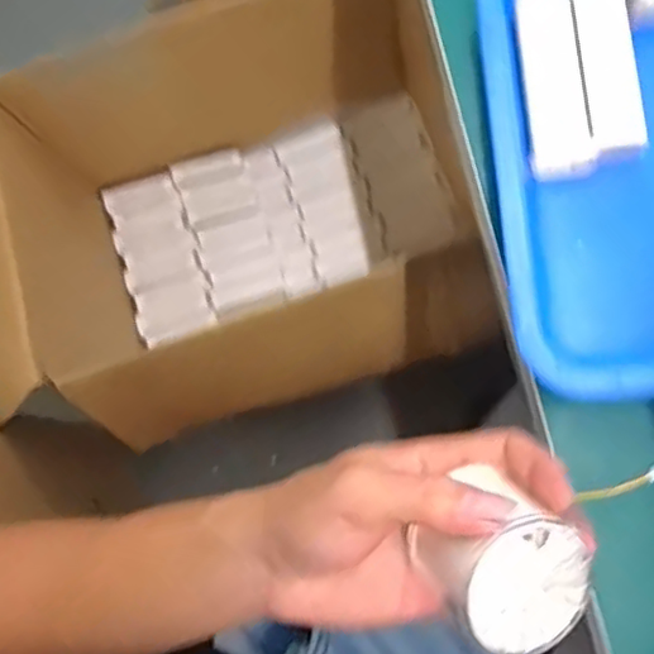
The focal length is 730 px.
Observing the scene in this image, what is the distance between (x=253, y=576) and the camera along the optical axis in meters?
0.333

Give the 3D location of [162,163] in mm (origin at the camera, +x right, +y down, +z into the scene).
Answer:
(-234, -236, 1082)

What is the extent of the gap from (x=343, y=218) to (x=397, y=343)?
35.5 cm

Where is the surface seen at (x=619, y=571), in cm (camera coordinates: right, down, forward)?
(16.6, 13.9, 40.7)

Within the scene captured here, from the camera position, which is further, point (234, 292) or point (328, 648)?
point (234, 292)

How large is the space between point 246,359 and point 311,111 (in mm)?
459

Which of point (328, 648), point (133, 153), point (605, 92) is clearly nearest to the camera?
point (605, 92)

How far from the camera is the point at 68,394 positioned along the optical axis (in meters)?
0.753

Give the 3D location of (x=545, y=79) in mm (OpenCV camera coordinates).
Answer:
(124, -141, 397)

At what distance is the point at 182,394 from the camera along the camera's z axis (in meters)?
0.760

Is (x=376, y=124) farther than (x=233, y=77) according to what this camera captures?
Yes

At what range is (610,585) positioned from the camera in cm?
40.8

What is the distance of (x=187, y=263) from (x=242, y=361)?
1.144 feet

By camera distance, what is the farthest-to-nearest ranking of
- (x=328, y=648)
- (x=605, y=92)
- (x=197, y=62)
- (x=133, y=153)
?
(x=133, y=153), (x=197, y=62), (x=328, y=648), (x=605, y=92)

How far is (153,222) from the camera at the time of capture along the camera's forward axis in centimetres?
107.5

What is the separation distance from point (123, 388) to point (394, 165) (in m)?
0.526

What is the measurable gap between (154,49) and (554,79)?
1.885 ft

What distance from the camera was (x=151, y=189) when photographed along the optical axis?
108.4 centimetres

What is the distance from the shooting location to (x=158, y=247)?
3.503ft

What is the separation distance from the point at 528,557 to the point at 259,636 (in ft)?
0.913

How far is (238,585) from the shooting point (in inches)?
13.32

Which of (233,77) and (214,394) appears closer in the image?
(214,394)

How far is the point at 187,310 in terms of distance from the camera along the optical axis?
1.049m
